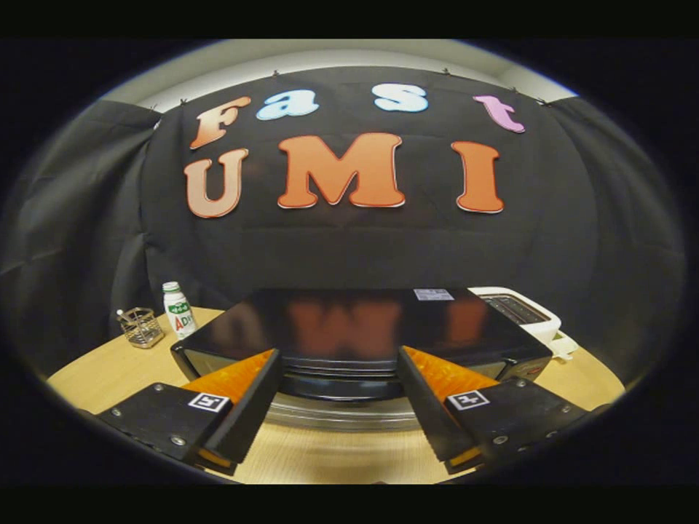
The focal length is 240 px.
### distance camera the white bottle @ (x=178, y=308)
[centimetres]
41.4

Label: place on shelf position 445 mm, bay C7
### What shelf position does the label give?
The label gives a shelf position of 445 mm.

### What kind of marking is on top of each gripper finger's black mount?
A black-and-white square tag

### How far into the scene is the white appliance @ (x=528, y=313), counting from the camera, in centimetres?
32.7

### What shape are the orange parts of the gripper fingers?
Triangular, like wedges

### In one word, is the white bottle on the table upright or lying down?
Upright

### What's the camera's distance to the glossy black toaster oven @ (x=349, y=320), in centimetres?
24.3

